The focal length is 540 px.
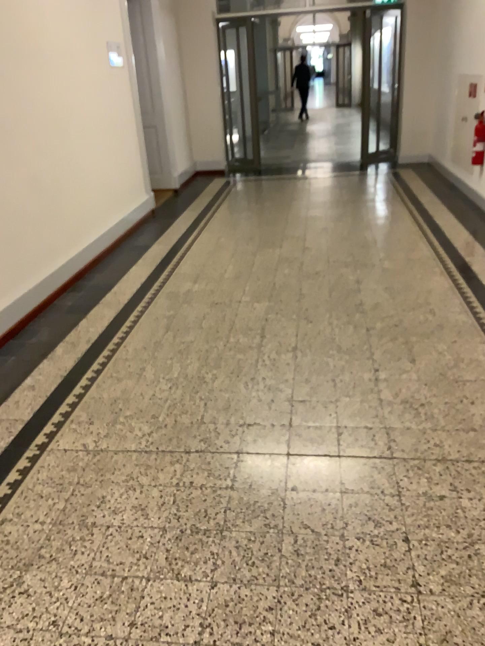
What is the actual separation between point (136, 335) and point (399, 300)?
1.70 metres

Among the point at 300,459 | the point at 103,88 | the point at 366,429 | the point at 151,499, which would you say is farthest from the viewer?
the point at 103,88

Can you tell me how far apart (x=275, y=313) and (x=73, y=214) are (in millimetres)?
1885

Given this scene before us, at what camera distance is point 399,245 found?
4539 mm

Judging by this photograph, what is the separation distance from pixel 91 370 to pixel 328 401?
129 centimetres

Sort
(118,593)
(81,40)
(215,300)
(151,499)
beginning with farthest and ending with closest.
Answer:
(81,40) → (215,300) → (151,499) → (118,593)

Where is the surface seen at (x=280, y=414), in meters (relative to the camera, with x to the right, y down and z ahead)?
(0.17, 0.42, 2.42)

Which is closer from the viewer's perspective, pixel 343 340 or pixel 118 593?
pixel 118 593

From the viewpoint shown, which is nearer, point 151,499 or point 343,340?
point 151,499

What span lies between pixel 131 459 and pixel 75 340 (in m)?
1.29

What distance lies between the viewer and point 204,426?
2.38 meters

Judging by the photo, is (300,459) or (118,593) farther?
(300,459)

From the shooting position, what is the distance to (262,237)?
195 inches

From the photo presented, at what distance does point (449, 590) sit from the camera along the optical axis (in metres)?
1.57

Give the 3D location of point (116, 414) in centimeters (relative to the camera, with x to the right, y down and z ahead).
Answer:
(-59, 43, 252)

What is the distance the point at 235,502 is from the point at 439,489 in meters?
0.73

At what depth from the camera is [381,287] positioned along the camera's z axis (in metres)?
3.73

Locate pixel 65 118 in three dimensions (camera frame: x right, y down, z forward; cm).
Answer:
(-136, -155, 413)

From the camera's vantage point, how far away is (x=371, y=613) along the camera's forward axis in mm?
1516

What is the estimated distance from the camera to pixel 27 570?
1.73m

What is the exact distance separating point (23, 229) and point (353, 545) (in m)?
2.85

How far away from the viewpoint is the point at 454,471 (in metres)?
2.01

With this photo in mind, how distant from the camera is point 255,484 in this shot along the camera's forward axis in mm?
2020
